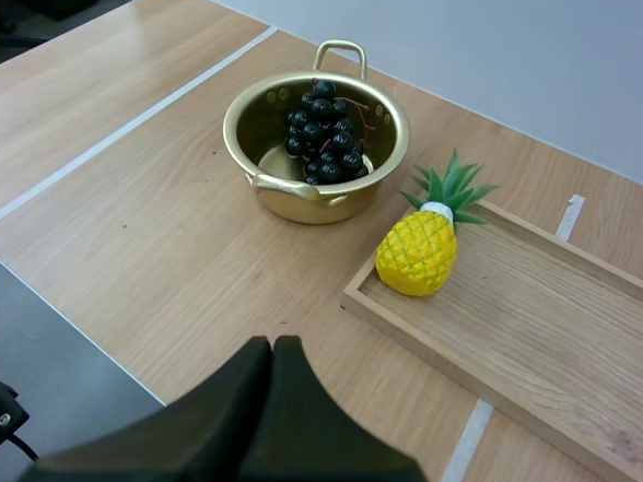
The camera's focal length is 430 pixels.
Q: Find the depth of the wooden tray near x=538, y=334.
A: 34cm
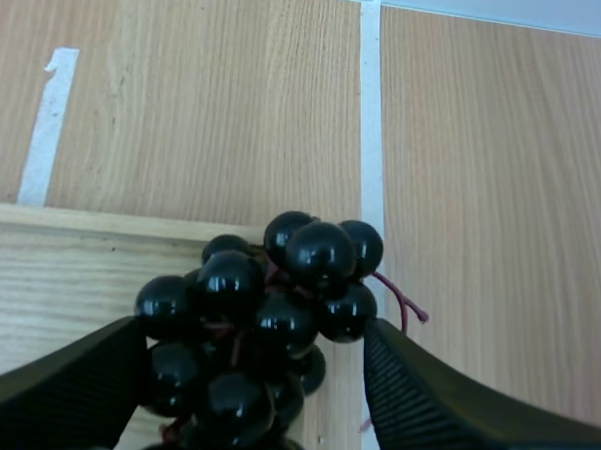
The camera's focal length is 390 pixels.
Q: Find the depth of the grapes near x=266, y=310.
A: 11cm
